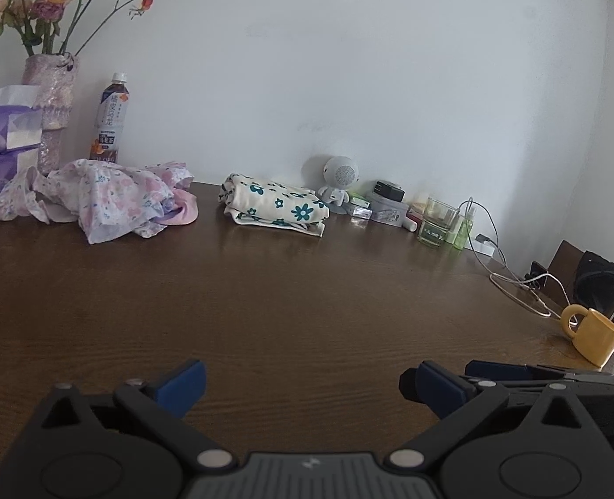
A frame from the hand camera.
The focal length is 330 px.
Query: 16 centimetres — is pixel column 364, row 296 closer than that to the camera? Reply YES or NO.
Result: NO
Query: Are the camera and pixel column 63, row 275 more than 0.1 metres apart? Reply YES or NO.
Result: YES
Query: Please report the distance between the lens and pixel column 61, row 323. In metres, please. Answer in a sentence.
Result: The estimated depth of pixel column 61, row 323 from the camera is 0.189 metres.
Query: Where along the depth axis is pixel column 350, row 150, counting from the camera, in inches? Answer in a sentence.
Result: The range from the camera to pixel column 350, row 150 is 31.5 inches.
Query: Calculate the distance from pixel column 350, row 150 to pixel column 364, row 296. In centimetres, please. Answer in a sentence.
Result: The direct distance between pixel column 350, row 150 and pixel column 364, row 296 works out to 52.0 centimetres.
